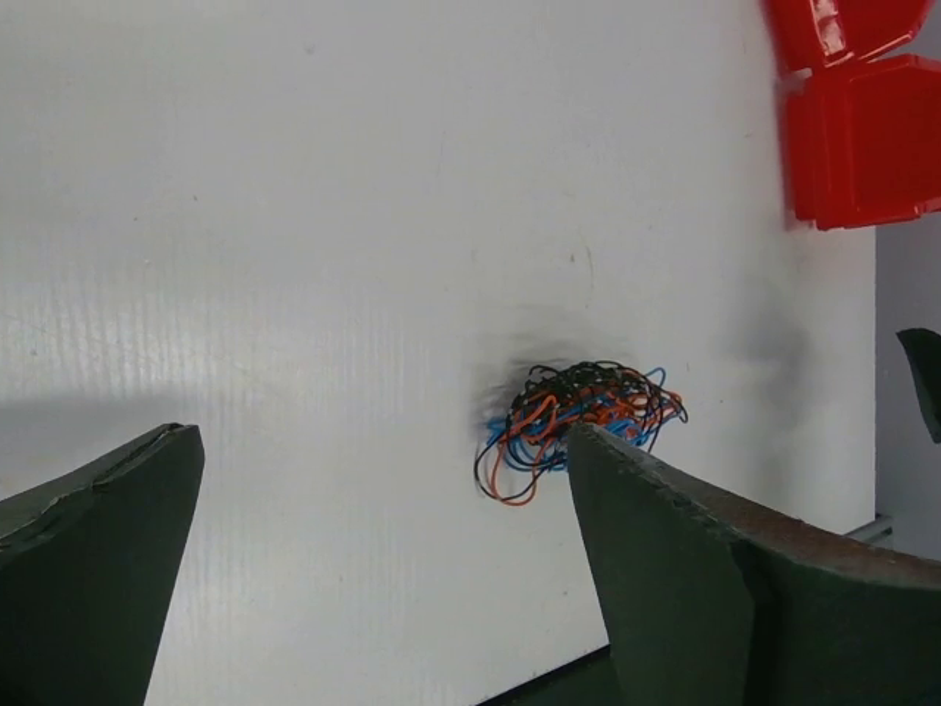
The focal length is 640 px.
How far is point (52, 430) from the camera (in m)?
0.215
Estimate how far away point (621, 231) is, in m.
0.397
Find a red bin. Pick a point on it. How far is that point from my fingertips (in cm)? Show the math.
Where the fingertips would meet: pixel (381, 443), depth ≈ 14.9 cm
Red bin: pixel (875, 140), depth ≈ 51.1 cm
Forward = object depth - fingertip depth = 51.1 - 14.9 = 36.2 cm
Right of the fingertips ≈ 40.2 cm
Down from the fingertips ≈ -20.3 cm
Straight-line distance = √(forward² + right² + down²) = √(36.2² + 40.2² + (-20.3)²) = 57.8 cm
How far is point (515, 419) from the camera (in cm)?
33.2
